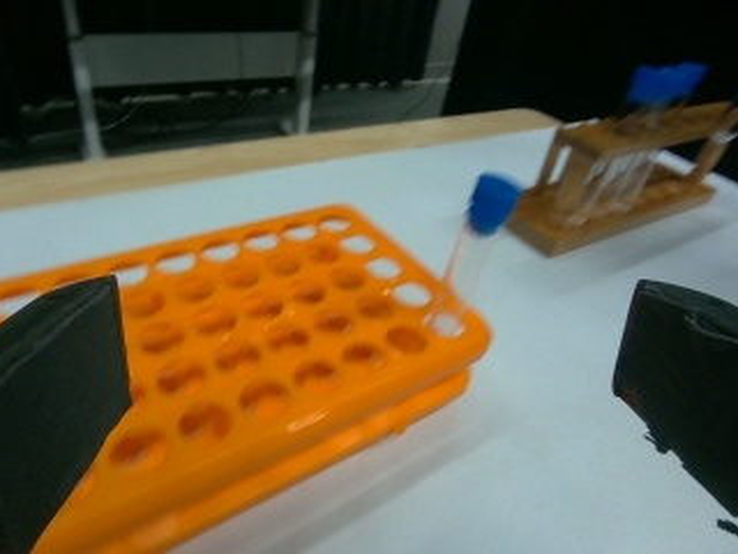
1. Does the camera see pixel [88, 178] at a greater distance than pixel [261, 478]? Format: JSON
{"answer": true}
2. I'd like the distance from the camera to pixel [383, 105]. Report lengths in inches. Format: JSON
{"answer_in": 96.1}
3. What is the depth value of pixel [35, 75]? Report lengths in inches. Format: JSON
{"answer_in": 68.7}
4. is pixel [344, 388] more distant from the lens than pixel [471, 356]
Format: JSON
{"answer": false}
5. Quick check: how far is pixel [35, 75] from pixel [383, 105]? Report lengths in inches. Format: JSON
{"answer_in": 58.6}
